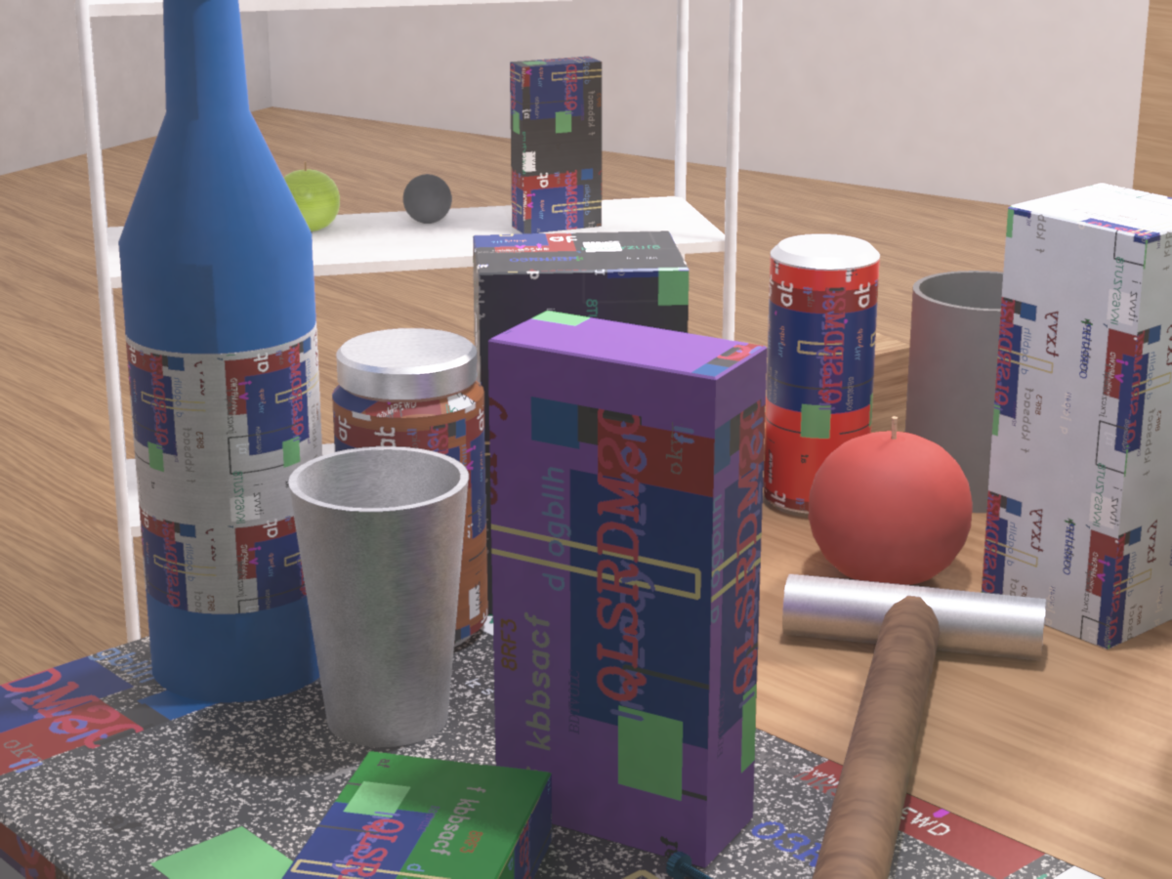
**Give the range difference of the spot at pixel [904, 330] relative to the can at [816, 358]. Report lengths in centimetres. No need to be exact.**
274 cm

**Give the range difference of the spot at pixel [968, 519] relative to the hammer at [896, 691]. Report lengths in centimetres. No need to be exact.**
14 cm

**Give the range difference of the spot at pixel [326, 372] relative to the box at [628, 575]. Report lengths in centimetres. No need to be exact.**
282 cm

**Give the range difference of the spot at pixel [884, 413] relative to the spot at pixel [354, 380]. Report lengths in centimetres. No need to be exact.**
28 cm

**I want to know how far the hammer at [896, 691] is from the box at [628, 575]. Report lengths in centimetres. No need to be exact.**
15 cm

